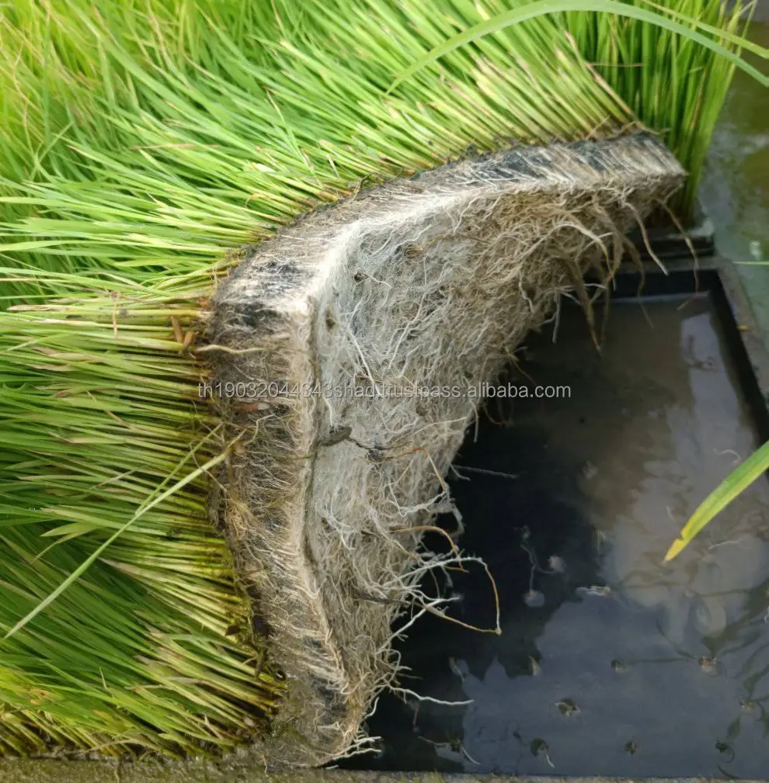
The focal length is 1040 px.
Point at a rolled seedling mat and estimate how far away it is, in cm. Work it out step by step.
Pixel: (388, 393)
Edge pixels: (256, 750), (515, 148)
Span in the image = sqrt((515 - 256)^2 + (750 - 148)^2) = 655 px
Physical span: about 20.0 cm
Depth = focal length * physical span / span in the image = 1040 * 20.0 / 655 = 31.8 cm
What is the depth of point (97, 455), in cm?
29.2
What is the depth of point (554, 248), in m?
0.371
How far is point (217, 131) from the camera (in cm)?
33.6
